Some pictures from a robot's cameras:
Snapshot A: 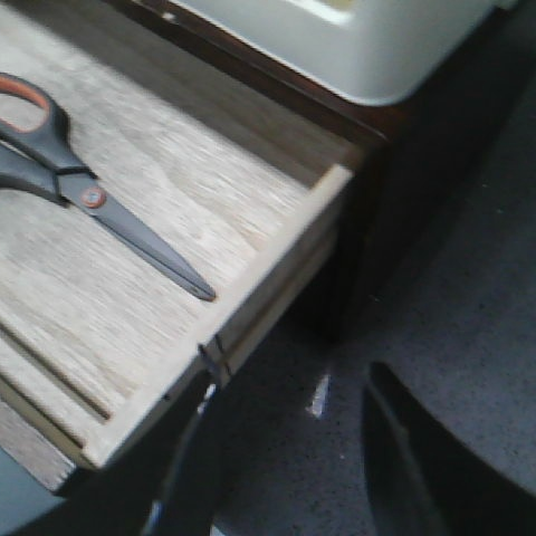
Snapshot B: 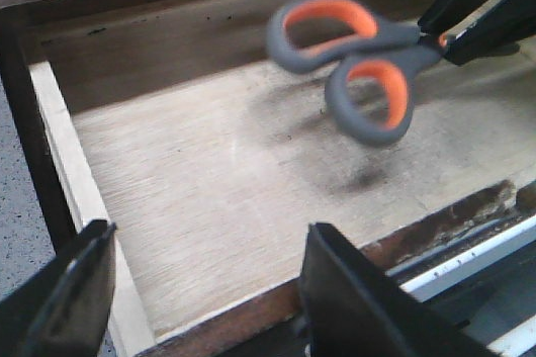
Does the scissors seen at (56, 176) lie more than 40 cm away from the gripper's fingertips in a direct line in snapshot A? no
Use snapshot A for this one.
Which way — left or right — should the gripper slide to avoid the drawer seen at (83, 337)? right
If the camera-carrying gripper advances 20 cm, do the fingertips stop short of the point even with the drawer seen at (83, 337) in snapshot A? no
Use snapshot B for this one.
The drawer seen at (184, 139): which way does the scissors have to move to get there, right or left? left
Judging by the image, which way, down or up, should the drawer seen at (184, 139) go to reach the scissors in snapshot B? up
